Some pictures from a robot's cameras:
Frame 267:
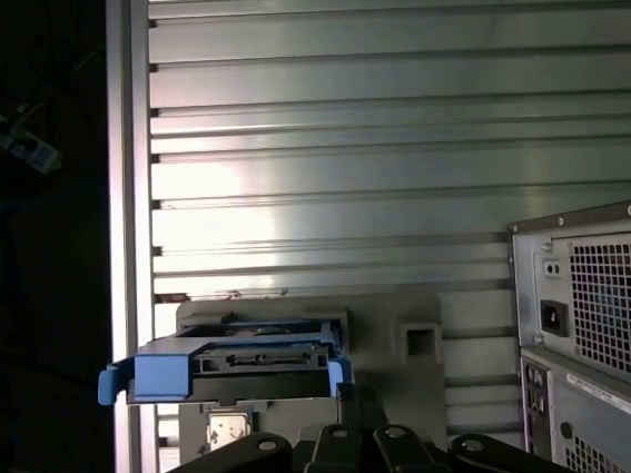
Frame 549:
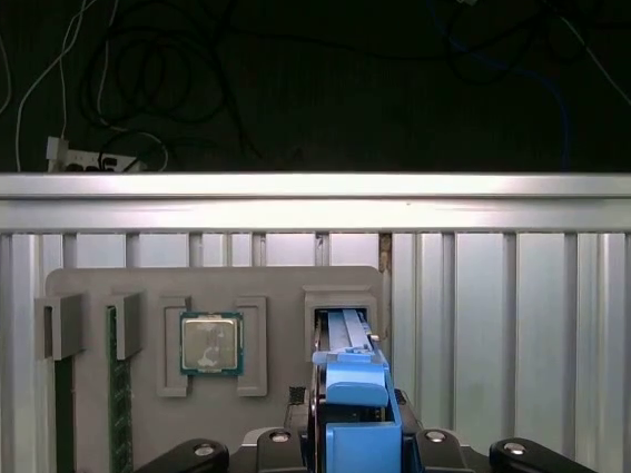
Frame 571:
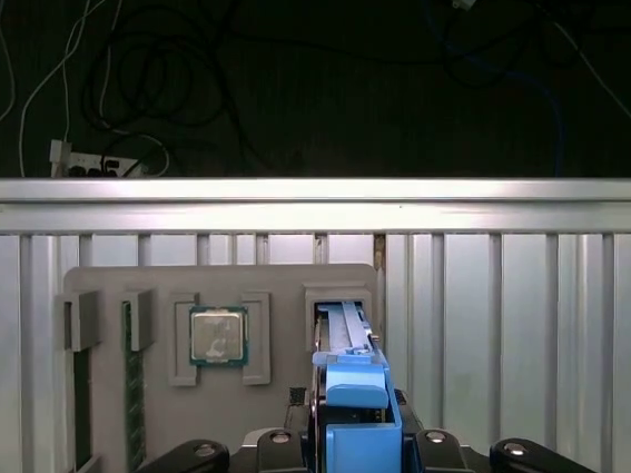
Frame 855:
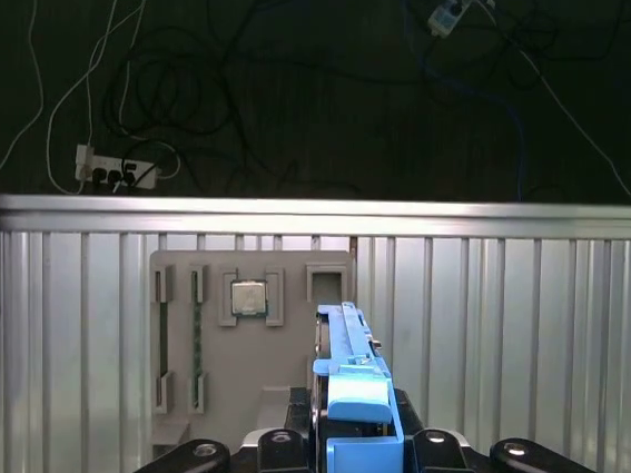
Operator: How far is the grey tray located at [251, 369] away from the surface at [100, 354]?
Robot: 159mm
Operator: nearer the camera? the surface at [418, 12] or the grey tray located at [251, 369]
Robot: the grey tray located at [251, 369]
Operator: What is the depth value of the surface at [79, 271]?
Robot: 459mm
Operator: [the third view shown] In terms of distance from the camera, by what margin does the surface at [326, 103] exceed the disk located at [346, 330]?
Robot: 929mm
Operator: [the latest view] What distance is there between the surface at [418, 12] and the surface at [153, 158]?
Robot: 883mm
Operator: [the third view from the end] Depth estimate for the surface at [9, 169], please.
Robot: 1123mm
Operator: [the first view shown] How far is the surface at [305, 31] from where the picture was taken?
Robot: 380mm
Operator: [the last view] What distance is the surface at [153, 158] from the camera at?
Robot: 1280mm
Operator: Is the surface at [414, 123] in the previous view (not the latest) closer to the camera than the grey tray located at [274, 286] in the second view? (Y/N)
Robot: N
